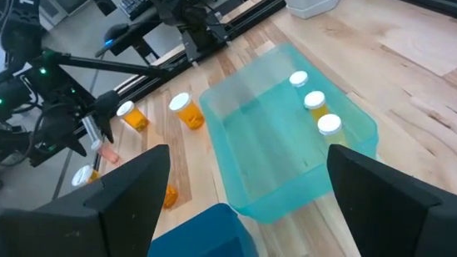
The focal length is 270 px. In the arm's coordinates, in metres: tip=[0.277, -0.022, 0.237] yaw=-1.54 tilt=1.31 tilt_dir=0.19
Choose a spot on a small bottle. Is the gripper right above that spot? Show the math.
Small bottle: at (329, 123)
Spot straight below the gripper: below the image
Error right in the image ≈ 0.036 m
Error up in the image ≈ 0.171 m
Image right, in the arm's axes = (cos(yaw), sin(yaw)) = (cos(-1.54), sin(-1.54)) = (0.031, -1.000)
Image up, in the arm's axes = (-sin(yaw), cos(yaw)) = (1.000, 0.031)
Move = error right × image right + error up × image up = 0.036 × (0.031, -1.000) + 0.171 × (1.000, 0.031) = (0.172, -0.031) m
Target = tip + move = (0.277, -0.022) + (0.172, -0.031) = (0.449, -0.053) m
Length of the move = √(0.172² + (-0.031)²) = 0.175 m
Lined up (within 0.02 m)? 0.175 ≥ 0.02, so no
